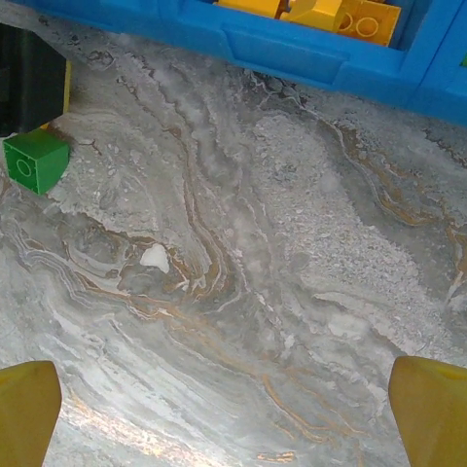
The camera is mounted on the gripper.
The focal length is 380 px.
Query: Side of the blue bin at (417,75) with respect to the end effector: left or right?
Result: Right, as far as I can tell.
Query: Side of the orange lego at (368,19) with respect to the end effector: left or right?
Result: Right, as far as I can tell.
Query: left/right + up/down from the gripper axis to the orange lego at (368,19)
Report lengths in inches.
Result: Move the gripper 3.3 inches right and 3.6 inches up.
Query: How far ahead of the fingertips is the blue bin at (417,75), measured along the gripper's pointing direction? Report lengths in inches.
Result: Close to 5.5 inches.
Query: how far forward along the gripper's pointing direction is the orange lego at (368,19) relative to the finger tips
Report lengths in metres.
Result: 0.180 metres ahead.
